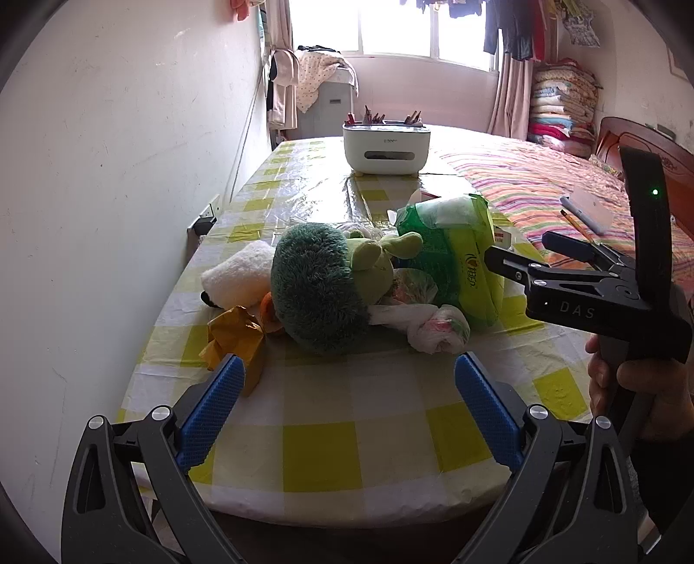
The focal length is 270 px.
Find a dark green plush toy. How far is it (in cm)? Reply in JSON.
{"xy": [326, 279], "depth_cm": 18.0}
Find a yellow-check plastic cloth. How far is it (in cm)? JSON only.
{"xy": [367, 437], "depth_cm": 17.8}
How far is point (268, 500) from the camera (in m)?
0.14
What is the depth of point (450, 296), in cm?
25.6
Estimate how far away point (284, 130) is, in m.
1.84
